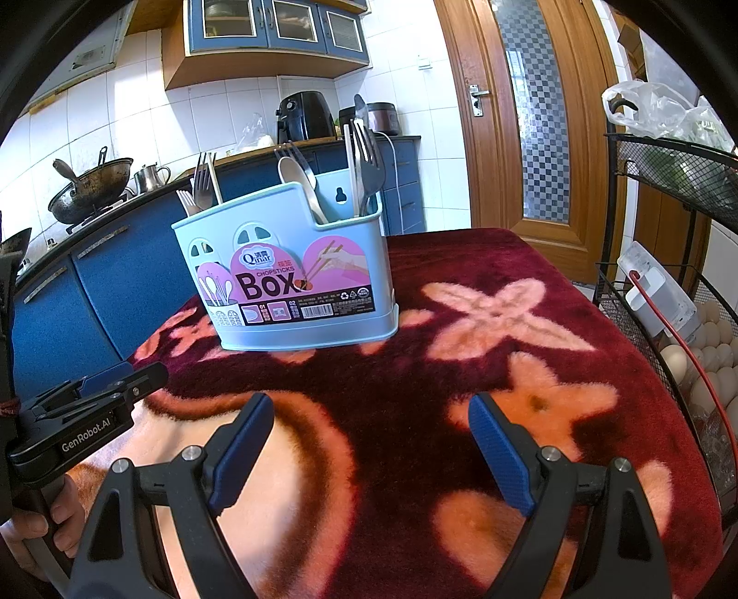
Is pixel (481, 217) further away from the camera than pixel (412, 455)? Yes or no? -> yes
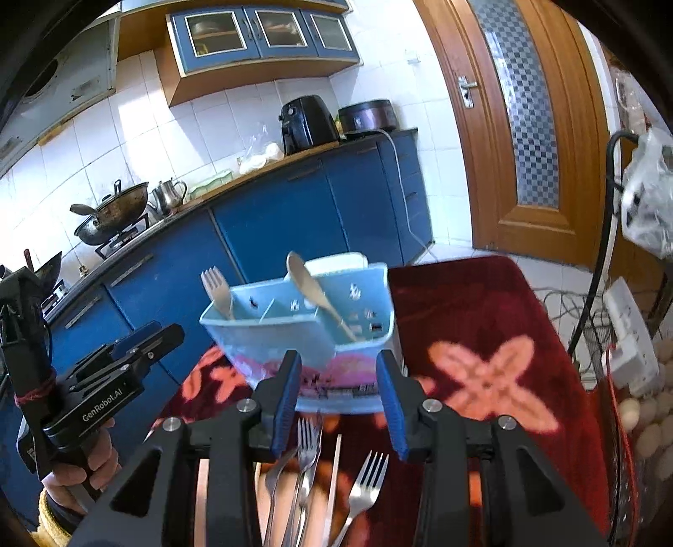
Is pixel (314, 505) further away from the camera than pixel (123, 255)? Yes or no? -> no
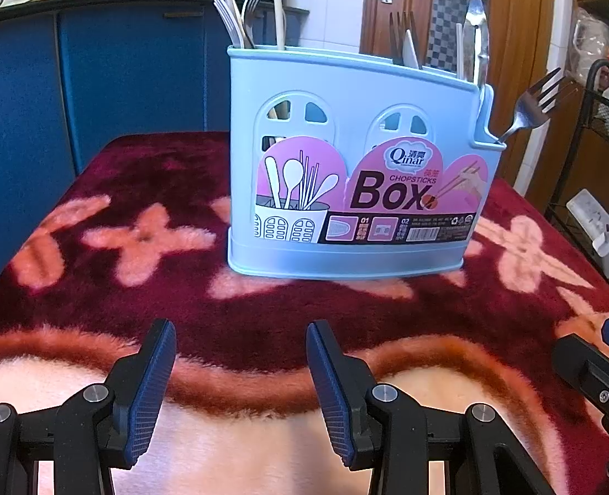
Is pixel (170, 457) further away from the camera than pixel (309, 77)? Yes or no? -> no
